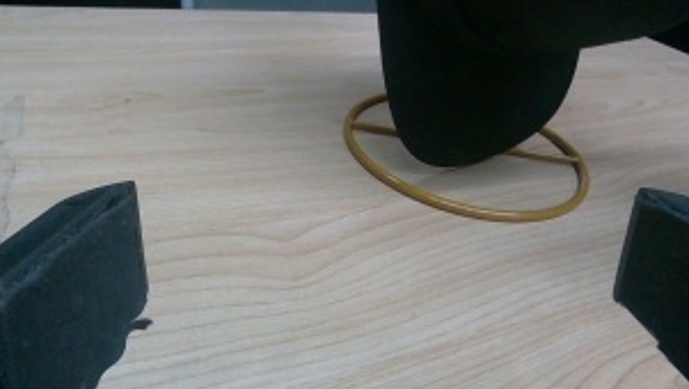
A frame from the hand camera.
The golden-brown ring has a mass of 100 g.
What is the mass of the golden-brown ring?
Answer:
The golden-brown ring has a mass of 100 g.
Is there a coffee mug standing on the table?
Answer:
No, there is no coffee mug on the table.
What's the distance from my viewpoint to the surface at (584, 280)?
Answer:
0.239 m
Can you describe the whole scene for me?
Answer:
A light wood-grain surface fills most of the view, with two dark gripper fingers reaching in from the left and right edges. Near the top, a black item with a rounded, brim-like end hangs over a yellowish-brown ring that has a bar across it.
How far away does the surface at (587, 255) sit from the point where this was shot?
Answer:
0.256 m
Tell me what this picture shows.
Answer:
It shows a black cap-like item above a golden-brown ring on a pale wooden surface, seen from between two dark gripper fingers.
